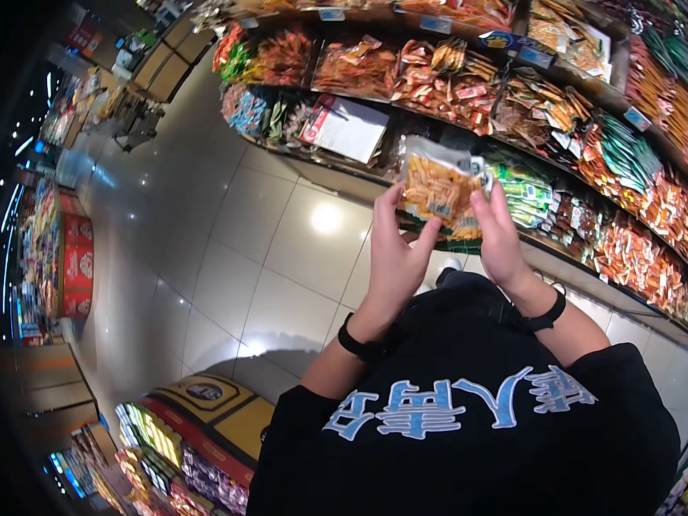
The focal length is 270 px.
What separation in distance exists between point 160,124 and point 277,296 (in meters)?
2.304

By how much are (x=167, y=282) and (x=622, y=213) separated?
284.6cm

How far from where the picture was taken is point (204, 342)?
1771 mm

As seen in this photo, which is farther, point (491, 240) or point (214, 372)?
point (214, 372)

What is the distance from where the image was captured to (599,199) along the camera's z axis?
0.594 meters

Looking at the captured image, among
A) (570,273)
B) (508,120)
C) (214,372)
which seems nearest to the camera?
(508,120)

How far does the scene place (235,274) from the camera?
175.0 cm

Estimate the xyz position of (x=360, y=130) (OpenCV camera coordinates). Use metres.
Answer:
(0.048, -0.463, 0.885)

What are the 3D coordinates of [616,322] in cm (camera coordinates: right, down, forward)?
(183.5, 46.6, 103.8)

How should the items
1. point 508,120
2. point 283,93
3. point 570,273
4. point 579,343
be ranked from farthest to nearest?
point 570,273, point 283,93, point 508,120, point 579,343

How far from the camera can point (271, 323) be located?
1.707 meters

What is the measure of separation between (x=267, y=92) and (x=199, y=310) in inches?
63.03

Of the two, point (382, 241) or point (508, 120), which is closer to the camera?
point (382, 241)

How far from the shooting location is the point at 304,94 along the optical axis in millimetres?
914

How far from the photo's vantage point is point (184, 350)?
1.806m

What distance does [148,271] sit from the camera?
186.3 centimetres

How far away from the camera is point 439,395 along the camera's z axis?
0.225m

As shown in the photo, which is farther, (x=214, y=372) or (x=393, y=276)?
(x=214, y=372)

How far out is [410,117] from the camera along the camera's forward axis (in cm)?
83.0

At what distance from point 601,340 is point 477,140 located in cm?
76.7

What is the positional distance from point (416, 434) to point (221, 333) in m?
1.892

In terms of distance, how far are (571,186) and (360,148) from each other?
78.2cm

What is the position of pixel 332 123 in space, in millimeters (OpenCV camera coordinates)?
(-56, -495, 894)
